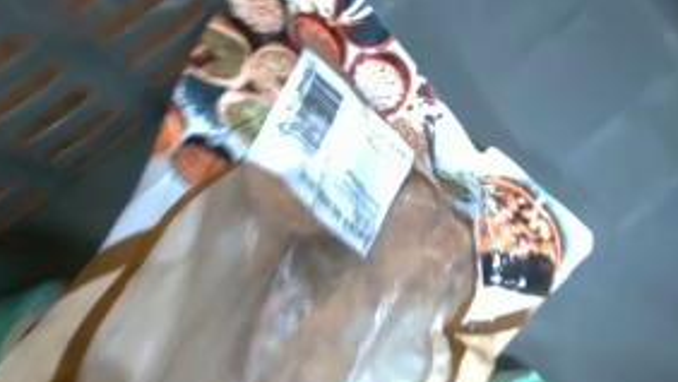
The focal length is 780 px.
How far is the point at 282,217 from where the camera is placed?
8.32 inches

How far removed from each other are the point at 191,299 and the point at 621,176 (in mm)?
166

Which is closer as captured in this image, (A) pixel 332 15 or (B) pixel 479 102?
(A) pixel 332 15

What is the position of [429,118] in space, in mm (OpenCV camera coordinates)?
(28, -23, 245)

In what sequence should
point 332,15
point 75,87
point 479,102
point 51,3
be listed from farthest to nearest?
point 479,102 > point 332,15 > point 75,87 > point 51,3

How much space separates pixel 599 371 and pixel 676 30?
0.128m

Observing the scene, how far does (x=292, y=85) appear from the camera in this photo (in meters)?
0.213

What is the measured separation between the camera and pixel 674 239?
0.284 m

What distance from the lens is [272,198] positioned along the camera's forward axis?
210mm

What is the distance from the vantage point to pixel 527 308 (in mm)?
267

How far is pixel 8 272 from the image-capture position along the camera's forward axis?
267 mm

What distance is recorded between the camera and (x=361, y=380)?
0.233 metres

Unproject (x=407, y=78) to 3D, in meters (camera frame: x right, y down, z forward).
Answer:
(0.021, -0.035, 0.241)

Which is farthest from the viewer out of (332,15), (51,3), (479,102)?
(479,102)

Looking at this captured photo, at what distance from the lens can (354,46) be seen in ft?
0.753

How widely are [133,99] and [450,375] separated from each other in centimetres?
13.2

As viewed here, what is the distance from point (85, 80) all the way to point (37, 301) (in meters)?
0.089

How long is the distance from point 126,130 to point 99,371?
0.282 feet

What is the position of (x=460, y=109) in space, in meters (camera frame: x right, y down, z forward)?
(0.044, -0.030, 0.281)

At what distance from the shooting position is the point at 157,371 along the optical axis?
199 mm

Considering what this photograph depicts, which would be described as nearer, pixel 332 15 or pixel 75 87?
pixel 75 87

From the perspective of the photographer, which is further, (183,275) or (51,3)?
(183,275)

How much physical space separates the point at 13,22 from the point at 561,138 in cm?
19.5
